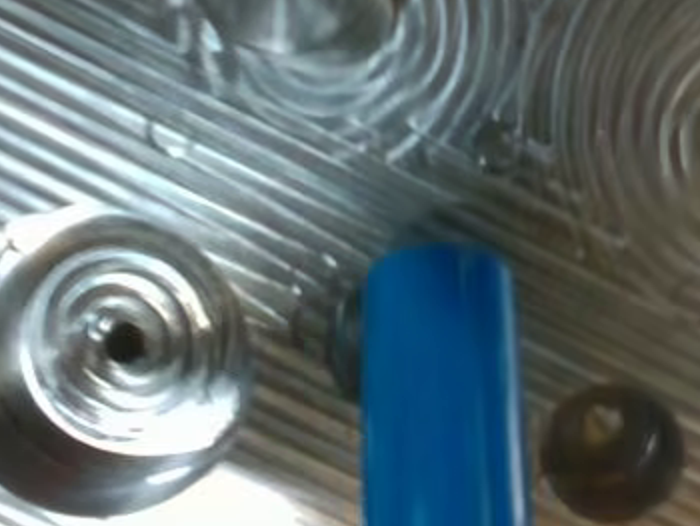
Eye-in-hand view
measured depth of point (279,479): 15.6 cm.
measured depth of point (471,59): 15.0 cm.
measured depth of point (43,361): 15.8 cm.
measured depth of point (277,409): 15.5 cm.
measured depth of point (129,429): 15.9 cm.
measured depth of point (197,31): 15.2 cm.
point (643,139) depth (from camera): 15.0 cm.
